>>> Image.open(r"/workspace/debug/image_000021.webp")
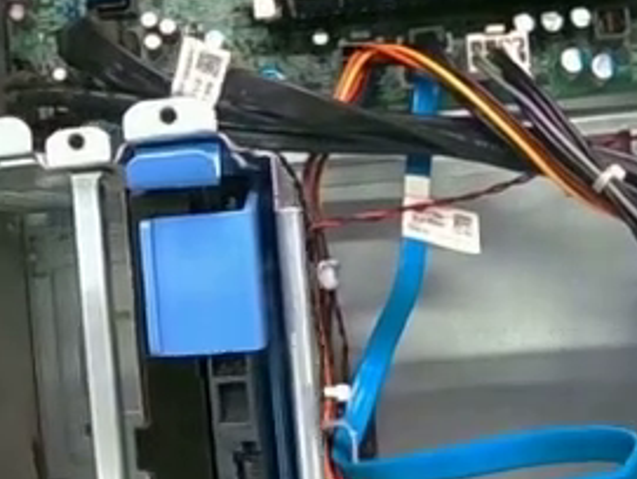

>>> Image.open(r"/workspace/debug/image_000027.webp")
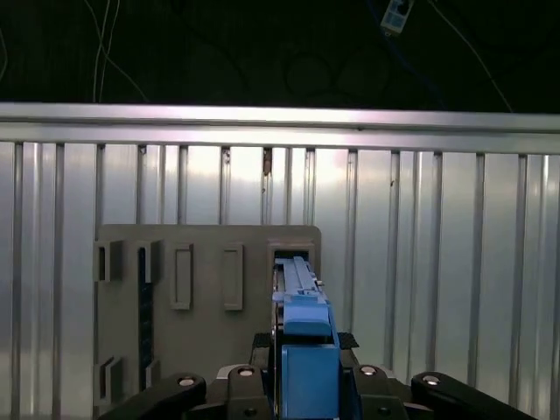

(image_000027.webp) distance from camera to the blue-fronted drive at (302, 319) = 12.8 centimetres.
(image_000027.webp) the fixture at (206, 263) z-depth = 31.8 centimetres.
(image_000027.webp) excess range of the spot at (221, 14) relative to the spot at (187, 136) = 83.7 centimetres.
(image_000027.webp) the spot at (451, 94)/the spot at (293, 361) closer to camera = The spot at (293, 361).
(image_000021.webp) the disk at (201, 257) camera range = 17.3 centimetres.
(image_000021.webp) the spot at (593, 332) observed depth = 33.0 centimetres.
